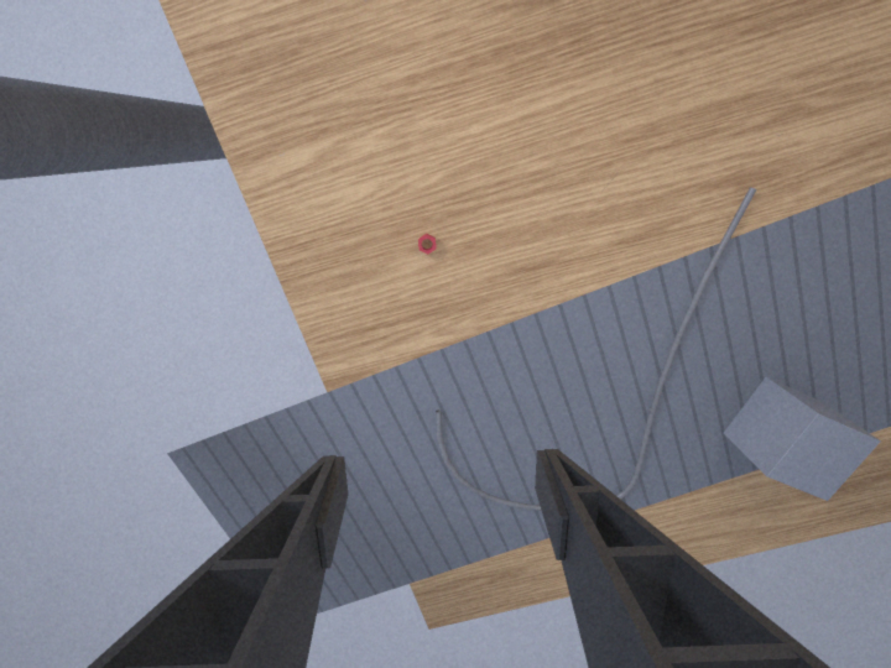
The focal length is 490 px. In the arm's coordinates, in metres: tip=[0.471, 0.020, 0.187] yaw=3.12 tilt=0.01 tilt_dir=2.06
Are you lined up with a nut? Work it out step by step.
Nut: pixel (427, 250)
Where the gripper would land: (432, 242)
Error right in the picture ≈ -0.004 m
Error up in the picture ≈ -0.005 m
Picture right, in the arm's axes = (cos(yaw), sin(yaw)) = (cos(3.12), sin(3.12)) = (-1.000, 0.022)
Picture up, in the arm's axes = (-sin(yaw), cos(yaw)) = (-0.022, -1.000)
Move = error right · picture right + error up · picture up = -0.004 · (-1.000, 0.022) + (-0.005) · (-0.022, -1.000) = (0.004, 0.005) m
Goal = tip + move = (0.471, 0.020) + (0.004, 0.005) = (0.475, 0.025) m
Length of the move = √(0.004² + 0.005²) = 0.006 m
Lined up (within 0.02 m)? 0.006 < 0.02, so yes
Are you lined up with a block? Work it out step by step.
Block: pixel (800, 439)
Where the gripper would land: (432, 242)
Error right in the picture ≈ 0.270 m
Error up in the picture ≈ -0.144 m
Picture right, in the arm's axes = (cos(yaw), sin(yaw)) = (cos(3.12), sin(3.12)) = (-1.000, 0.022)
Picture up, in the arm's axes = (-sin(yaw), cos(yaw)) = (-0.022, -1.000)
Move = error right · picture right + error up · picture up = 0.270 · (-1.000, 0.022) + (-0.144) · (-0.022, -1.000) = (-0.267, 0.150) m
Goal = tip + move = (0.471, 0.020) + (-0.267, 0.150) = (0.204, 0.170) m
Length of the move = √((-0.267)² + 0.150²) = 0.306 m
Lined up (within 0.02 m)? 0.306 ≥ 0.02, so no
